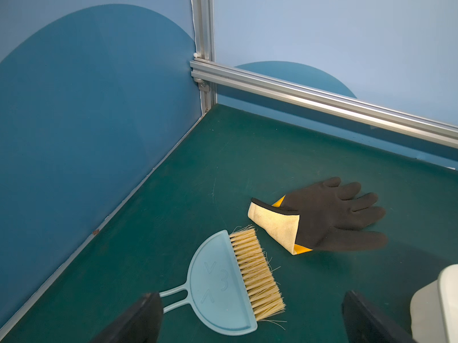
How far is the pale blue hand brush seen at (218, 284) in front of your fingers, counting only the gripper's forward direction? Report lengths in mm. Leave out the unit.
89
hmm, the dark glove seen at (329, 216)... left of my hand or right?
right
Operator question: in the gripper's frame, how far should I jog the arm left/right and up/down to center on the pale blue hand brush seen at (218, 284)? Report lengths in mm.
left: 40, then down: 115
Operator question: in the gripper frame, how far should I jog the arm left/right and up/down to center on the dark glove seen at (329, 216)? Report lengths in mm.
right: 112, then down: 81
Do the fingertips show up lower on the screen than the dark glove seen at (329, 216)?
yes
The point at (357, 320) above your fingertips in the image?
no
